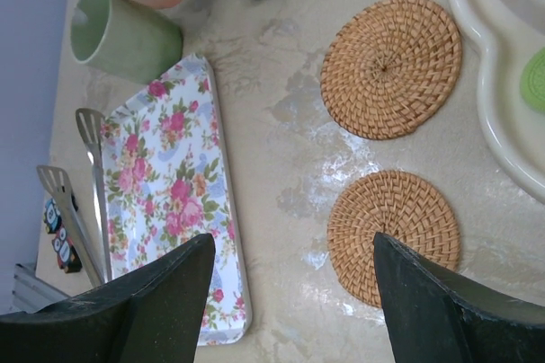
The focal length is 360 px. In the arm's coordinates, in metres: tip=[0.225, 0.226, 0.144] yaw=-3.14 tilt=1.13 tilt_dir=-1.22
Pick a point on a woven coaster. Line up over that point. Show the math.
Woven coaster: at (392, 202)
Going straight down, the gripper lands at: (399, 245)
Error right in the image ≈ -0.001 m
Error up in the image ≈ 0.031 m
Image right, in the arm's axes = (cos(yaw), sin(yaw)) = (cos(-3.14), sin(-3.14)) = (-1.000, -0.002)
Image up, in the arm's axes = (-sin(yaw), cos(yaw)) = (0.002, -1.000)
Move = error right · image right + error up · image up = -0.001 · (-1.000, -0.002) + 0.031 · (0.002, -1.000) = (0.001, -0.031) m
Goal = tip + move = (0.225, 0.226) + (0.001, -0.031) = (0.226, 0.195) m
Length of the move = √(0.001² + (-0.031)²) = 0.031 m
Lined up already (within 0.02 m)? 0.031 ≥ 0.02, so no
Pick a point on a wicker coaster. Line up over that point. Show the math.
Wicker coaster: at (390, 68)
Going straight down, the gripper lands at: (399, 245)
Error right in the image ≈ 0.004 m
Error up in the image ≈ 0.129 m
Image right, in the arm's axes = (cos(yaw), sin(yaw)) = (cos(-3.14), sin(-3.14)) = (-1.000, -0.002)
Image up, in the arm's axes = (-sin(yaw), cos(yaw)) = (0.002, -1.000)
Move = error right · image right + error up · image up = 0.004 · (-1.000, -0.002) + 0.129 · (0.002, -1.000) = (-0.004, -0.129) m
Goal = tip + move = (0.225, 0.226) + (-0.004, -0.129) = (0.221, 0.097) m
Length of the move = √((-0.004)² + (-0.129)²) = 0.129 m
Lined up already (within 0.02 m)? 0.129 ≥ 0.02, so no
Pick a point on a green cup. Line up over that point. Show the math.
Green cup: at (120, 37)
Going straight down, the gripper lands at: (399, 245)
Error right in the image ≈ -0.239 m
Error up in the image ≈ 0.206 m
Image right, in the arm's axes = (cos(yaw), sin(yaw)) = (cos(-3.14), sin(-3.14)) = (-1.000, -0.002)
Image up, in the arm's axes = (-sin(yaw), cos(yaw)) = (0.002, -1.000)
Move = error right · image right + error up · image up = -0.239 · (-1.000, -0.002) + 0.206 · (0.002, -1.000) = (0.239, -0.206) m
Goal = tip + move = (0.225, 0.226) + (0.239, -0.206) = (0.464, 0.020) m
Length of the move = √(0.239² + (-0.206)²) = 0.316 m
Lined up already (within 0.02 m)? 0.316 ≥ 0.02, so no
